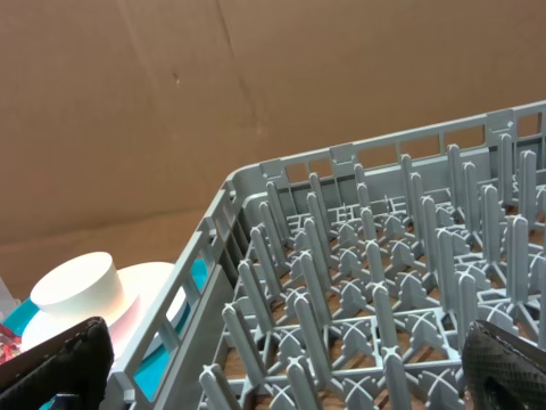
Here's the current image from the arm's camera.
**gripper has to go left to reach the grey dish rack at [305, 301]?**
no

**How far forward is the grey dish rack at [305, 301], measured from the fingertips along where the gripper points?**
about 4.9 inches

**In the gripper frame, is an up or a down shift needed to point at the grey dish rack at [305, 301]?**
down

